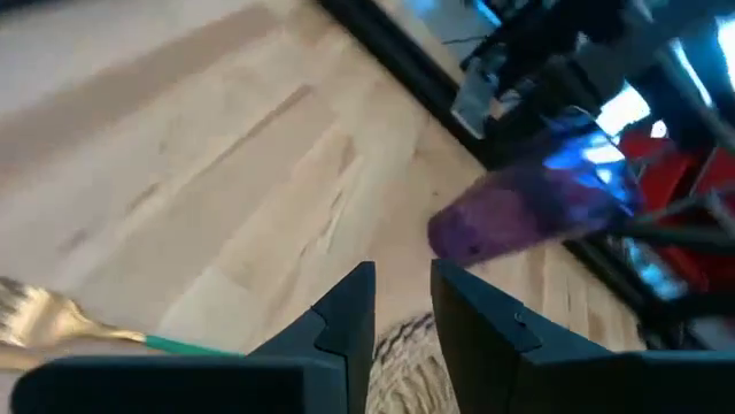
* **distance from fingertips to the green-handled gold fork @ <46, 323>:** 172mm.
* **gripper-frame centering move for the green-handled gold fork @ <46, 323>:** Left by 158mm / down by 50mm.
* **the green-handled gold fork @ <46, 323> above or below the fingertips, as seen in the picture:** Below.
